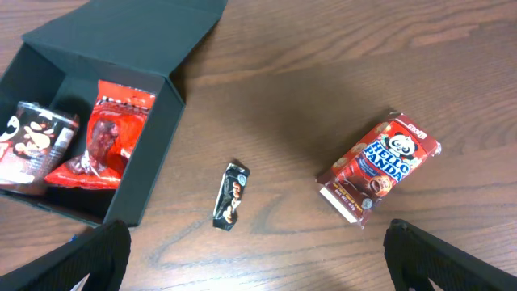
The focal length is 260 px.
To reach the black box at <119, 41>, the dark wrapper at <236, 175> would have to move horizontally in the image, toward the left.
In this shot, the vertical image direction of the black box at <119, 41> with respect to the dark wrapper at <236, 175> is up.
